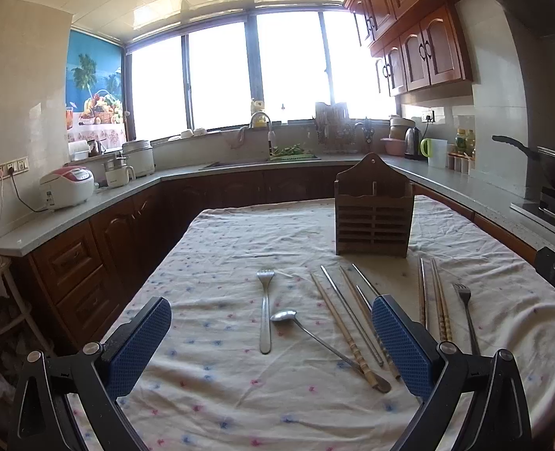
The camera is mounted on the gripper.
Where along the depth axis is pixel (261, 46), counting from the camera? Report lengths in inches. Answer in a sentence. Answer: The range from the camera to pixel (261, 46) is 71.2 in.
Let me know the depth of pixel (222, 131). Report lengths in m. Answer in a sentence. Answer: In this image, the depth of pixel (222, 131) is roughly 1.894 m.
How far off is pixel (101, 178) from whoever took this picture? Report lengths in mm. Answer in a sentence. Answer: The range from the camera to pixel (101, 178) is 1442 mm.
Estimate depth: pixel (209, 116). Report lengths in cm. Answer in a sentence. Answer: The distance from the camera to pixel (209, 116) is 206.3 cm.
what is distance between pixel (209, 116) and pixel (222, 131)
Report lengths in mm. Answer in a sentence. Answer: Taking depth into account, pixel (209, 116) and pixel (222, 131) are 348 mm apart.
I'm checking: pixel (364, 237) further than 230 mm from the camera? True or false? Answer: True
